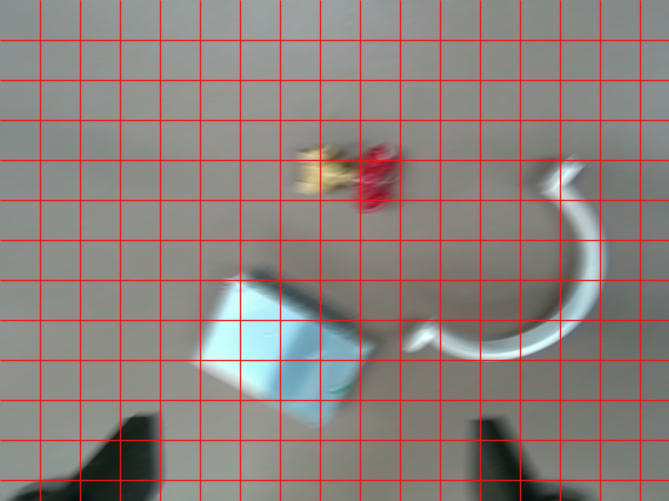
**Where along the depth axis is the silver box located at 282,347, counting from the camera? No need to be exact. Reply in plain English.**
It's about 0.47m away.

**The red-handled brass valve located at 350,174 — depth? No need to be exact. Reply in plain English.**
Roughly 0.42m from the viewpoint.

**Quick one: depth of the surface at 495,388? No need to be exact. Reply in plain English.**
Estimated at 0.48m.

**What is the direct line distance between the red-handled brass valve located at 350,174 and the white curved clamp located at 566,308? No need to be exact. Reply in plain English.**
It's about 0.21m.

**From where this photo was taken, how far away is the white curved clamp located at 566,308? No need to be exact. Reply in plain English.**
0.43m or so.

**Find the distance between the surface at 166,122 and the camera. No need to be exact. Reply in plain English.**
Around 0.46m.

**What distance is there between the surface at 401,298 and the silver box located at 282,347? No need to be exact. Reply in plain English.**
roughly 0.11m

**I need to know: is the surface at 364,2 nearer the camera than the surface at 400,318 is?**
Yes

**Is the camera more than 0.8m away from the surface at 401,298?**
No

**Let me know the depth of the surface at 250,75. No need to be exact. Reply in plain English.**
It's about 0.44m away.

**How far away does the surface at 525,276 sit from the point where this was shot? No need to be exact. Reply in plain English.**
That's 0.44m.

